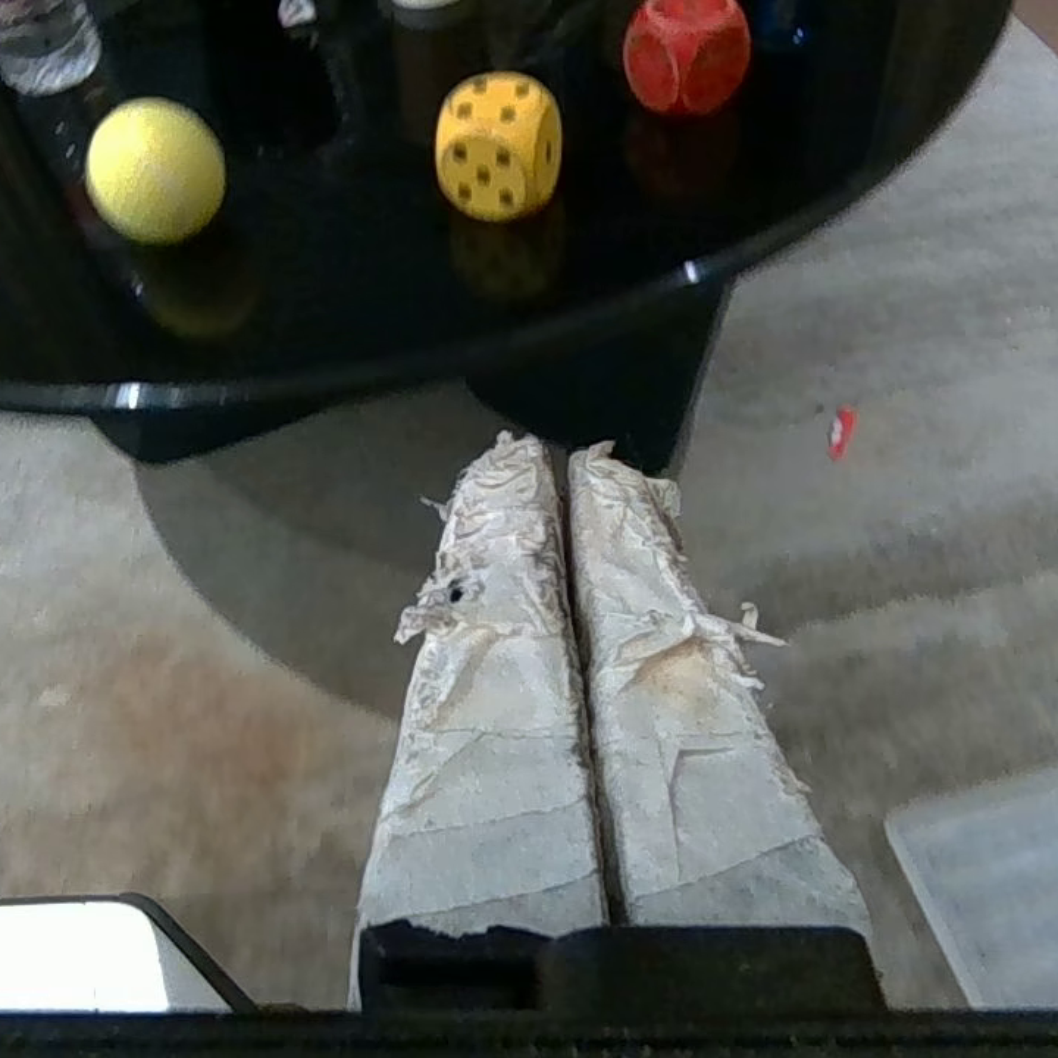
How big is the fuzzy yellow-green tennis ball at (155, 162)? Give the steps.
Actual span ≈ 6.6 cm
Edges: (155, 99), (155, 243)
Apparent span = 243 − 99 = 144 px
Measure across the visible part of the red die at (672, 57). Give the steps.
Actual span ≈ 6.5 cm
Edges: (623, 57), (750, 57)
Apparent span = 750 − 623 = 127 px
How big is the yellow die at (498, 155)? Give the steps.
Actual span ≈ 6.7 cm
Edges: (498, 72), (498, 219)
Apparent span = 219 − 72 = 147 px
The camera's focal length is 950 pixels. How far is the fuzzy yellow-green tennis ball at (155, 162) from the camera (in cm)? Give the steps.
Distance from the camera = focal length × actual span / apparent span = 950 × 6.6 / 144 = 43.5 cm
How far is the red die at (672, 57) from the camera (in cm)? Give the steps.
Distance from the camera = focal length × actual span / apparent span = 950 × 6.5 / 127 = 48.6 cm
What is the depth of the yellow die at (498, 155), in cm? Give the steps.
Distance from the camera = focal length × actual span / apparent span = 950 × 6.7 / 147 = 43.3 cm
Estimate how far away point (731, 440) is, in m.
0.911
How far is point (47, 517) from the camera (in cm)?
97.3
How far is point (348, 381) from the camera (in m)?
0.411
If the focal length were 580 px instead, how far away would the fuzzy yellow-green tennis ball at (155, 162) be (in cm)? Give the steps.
Distance from the camera = focal length × actual span / apparent span = 580 × 6.6 / 144 = 26.6 cm
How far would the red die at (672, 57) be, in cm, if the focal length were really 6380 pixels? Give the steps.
Distance from the camera = focal length × actual span / apparent span = 6380 × 6.5 / 127 = 326.5 cm
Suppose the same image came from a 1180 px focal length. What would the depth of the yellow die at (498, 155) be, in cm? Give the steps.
Distance from the camera = focal length × actual span / apparent span = 1180 × 6.7 / 147 = 53.8 cm
